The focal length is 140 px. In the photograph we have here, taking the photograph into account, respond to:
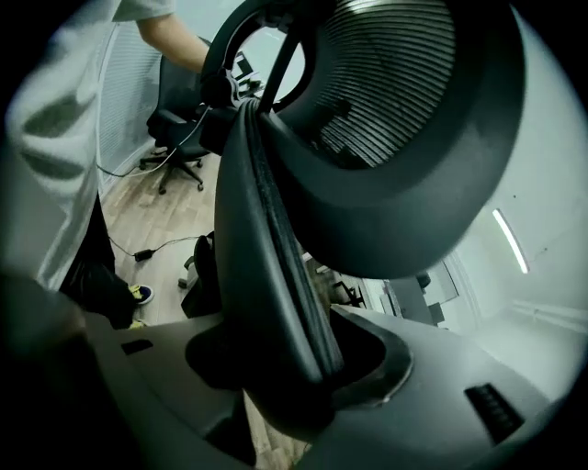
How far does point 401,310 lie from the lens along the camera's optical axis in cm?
98.8

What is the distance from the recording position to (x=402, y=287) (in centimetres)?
106.7

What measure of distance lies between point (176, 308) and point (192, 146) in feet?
3.853

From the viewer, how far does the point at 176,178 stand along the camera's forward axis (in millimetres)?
1051

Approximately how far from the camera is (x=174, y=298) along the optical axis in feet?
2.172

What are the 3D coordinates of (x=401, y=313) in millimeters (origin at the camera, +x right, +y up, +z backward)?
(948, -700, -967)

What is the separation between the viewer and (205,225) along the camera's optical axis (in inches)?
42.29

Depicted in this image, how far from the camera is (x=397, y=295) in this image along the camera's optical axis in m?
1.081

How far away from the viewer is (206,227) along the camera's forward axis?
107.1 centimetres

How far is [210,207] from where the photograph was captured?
1196 mm

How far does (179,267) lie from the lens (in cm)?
78.2

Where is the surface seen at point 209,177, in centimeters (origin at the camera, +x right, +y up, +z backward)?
(-95.9, 65.4, -135.8)

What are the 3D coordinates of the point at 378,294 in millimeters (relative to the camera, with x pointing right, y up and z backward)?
(579, -410, -843)
